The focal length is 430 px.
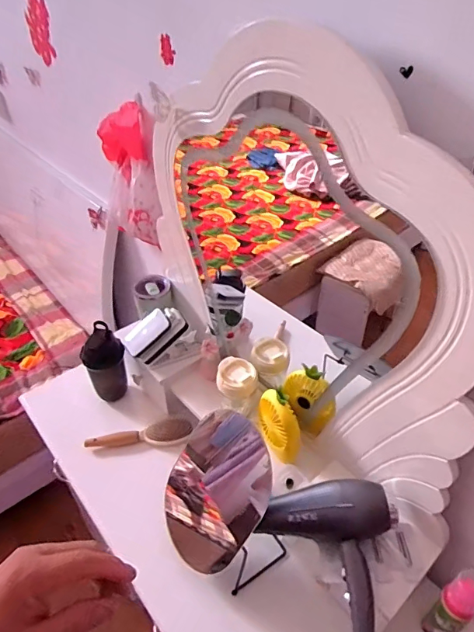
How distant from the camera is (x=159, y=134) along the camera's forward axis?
70.9 cm

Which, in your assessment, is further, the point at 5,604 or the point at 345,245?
the point at 345,245

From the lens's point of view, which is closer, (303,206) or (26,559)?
(26,559)

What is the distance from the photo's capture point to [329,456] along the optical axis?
2.450ft

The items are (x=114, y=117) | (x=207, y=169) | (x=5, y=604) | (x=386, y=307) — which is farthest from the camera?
(x=207, y=169)

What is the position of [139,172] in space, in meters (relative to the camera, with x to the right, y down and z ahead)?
(-0.190, -0.279, 0.846)

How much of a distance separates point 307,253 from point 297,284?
14.2cm

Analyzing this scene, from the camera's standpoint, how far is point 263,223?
70.97 inches

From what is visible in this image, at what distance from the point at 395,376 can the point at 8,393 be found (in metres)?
1.175

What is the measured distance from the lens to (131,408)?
1.024m

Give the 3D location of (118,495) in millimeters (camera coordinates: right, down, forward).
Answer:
(-330, 501, 1210)

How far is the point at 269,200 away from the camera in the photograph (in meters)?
1.929

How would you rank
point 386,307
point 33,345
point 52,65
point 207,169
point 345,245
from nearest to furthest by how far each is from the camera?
point 52,65
point 33,345
point 386,307
point 345,245
point 207,169

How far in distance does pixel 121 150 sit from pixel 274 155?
1468 mm

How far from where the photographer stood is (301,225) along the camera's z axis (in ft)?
5.987

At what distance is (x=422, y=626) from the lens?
2.099ft

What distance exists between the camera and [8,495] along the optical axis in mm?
1314

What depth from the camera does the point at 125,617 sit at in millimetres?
1126

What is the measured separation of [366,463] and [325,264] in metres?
1.191

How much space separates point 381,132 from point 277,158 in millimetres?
1783

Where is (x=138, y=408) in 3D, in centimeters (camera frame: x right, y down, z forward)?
(-23.4, 21.9, 103.2)

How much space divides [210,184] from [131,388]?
1.380 m

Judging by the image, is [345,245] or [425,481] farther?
[345,245]
